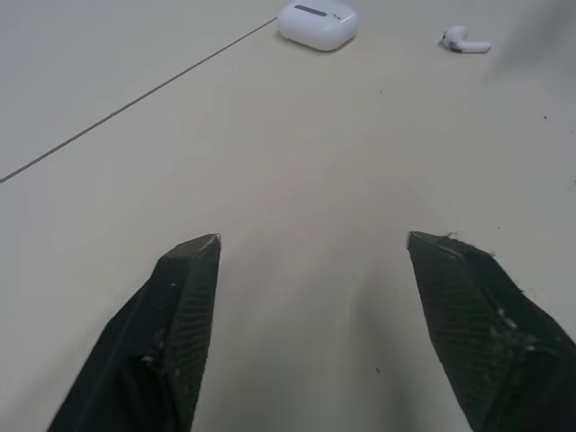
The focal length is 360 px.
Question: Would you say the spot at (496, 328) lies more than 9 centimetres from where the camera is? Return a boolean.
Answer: False

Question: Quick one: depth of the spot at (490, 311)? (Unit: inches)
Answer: 2.5

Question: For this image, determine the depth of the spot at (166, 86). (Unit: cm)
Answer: 21.8

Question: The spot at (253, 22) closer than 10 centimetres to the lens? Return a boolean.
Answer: False

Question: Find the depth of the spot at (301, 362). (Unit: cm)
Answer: 11.2

